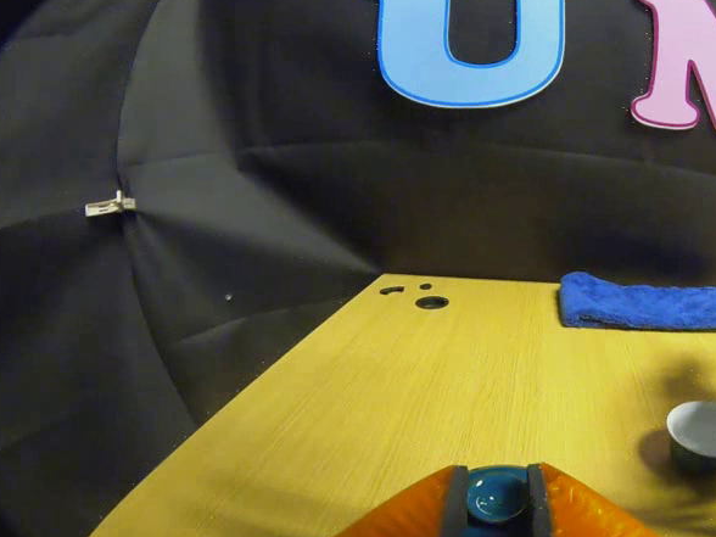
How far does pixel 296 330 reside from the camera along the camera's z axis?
79.8 centimetres

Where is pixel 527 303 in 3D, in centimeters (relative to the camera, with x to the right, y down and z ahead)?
(27.3, 6.5, 59.5)

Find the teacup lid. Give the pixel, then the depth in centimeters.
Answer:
[497,494], 10.8 centimeters

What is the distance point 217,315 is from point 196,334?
0.059 metres

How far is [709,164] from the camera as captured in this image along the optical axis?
417 millimetres

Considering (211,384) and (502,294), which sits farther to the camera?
(211,384)

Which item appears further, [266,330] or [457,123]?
[266,330]

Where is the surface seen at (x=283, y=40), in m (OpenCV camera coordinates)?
(-0.179, -0.452, 0.591)

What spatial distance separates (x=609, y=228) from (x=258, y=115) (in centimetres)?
66.3

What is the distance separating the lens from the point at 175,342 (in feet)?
2.241

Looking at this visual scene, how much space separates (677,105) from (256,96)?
0.711 m

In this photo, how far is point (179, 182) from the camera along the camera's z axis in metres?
0.666

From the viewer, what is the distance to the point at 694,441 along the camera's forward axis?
0.187 meters

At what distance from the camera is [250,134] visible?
68.7 cm

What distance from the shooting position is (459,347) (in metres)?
0.486

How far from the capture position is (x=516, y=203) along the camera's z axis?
597 mm

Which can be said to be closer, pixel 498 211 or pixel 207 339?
pixel 498 211

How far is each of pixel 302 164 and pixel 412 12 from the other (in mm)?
346
